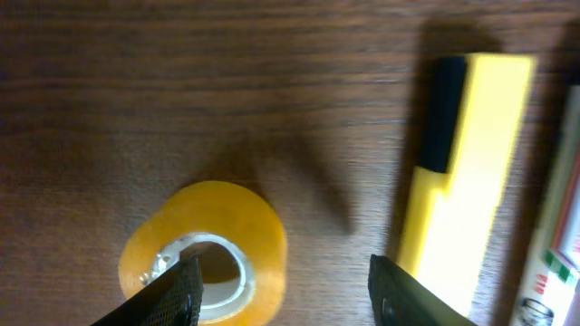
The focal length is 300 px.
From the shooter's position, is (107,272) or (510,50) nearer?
(510,50)

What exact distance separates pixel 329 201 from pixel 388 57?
5.2 cm

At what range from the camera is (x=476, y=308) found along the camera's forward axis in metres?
0.119

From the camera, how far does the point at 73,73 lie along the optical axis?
97 millimetres

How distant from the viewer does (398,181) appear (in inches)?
4.08

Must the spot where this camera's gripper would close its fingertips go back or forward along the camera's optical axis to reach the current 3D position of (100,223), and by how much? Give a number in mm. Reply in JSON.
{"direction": "forward", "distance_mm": 19}

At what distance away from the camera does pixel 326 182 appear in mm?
105

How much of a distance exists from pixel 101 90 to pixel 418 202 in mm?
112

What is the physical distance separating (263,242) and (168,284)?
3.2 centimetres

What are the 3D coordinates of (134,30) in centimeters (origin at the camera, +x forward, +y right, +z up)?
(9.2, -4.8, 4.2)

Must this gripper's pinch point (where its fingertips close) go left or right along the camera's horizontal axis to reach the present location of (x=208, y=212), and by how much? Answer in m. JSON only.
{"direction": "left", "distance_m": 0.024}

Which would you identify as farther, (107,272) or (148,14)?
(107,272)

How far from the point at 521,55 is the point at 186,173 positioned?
0.116 m

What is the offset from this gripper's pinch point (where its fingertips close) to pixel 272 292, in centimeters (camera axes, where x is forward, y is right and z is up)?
(0.1, -0.5, -0.8)

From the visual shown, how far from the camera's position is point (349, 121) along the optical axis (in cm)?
9.8

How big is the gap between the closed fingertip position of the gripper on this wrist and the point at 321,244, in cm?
2.2

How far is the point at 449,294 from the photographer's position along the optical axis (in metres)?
0.101

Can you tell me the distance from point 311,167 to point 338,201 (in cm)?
1.7

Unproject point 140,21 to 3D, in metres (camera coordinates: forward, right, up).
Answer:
(0.091, -0.046, 0.044)

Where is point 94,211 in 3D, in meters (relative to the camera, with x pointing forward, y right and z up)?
(0.112, -0.074, -0.019)

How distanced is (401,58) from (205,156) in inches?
2.86

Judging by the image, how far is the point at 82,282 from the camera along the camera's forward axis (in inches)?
4.81

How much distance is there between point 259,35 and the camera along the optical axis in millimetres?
91

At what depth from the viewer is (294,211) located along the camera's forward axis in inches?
4.28
